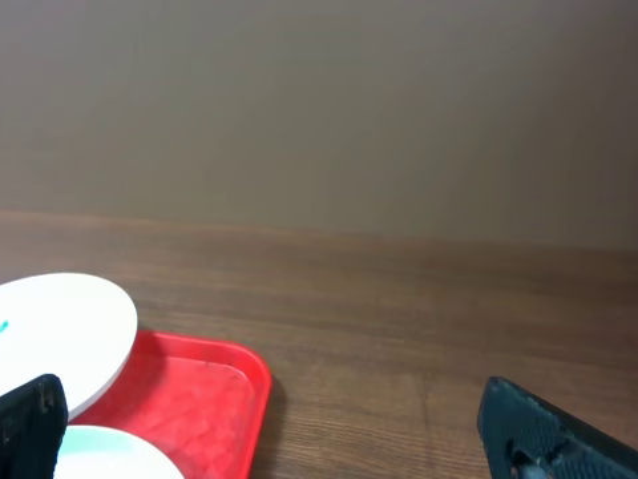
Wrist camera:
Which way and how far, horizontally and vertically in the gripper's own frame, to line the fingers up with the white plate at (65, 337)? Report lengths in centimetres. Move the gripper 18.8 centimetres left and 17.1 centimetres down.
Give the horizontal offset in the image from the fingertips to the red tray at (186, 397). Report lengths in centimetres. Roughly 6.8 centimetres left.
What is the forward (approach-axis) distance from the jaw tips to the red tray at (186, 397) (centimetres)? Approximately 18.1 centimetres.
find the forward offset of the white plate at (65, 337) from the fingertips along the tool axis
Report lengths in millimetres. Close to 241 millimetres.
